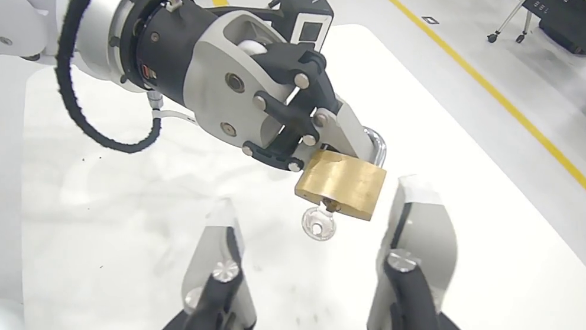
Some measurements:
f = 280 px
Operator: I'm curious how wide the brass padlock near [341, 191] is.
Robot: 4.7 cm
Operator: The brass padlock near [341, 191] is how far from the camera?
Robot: 16.5 cm
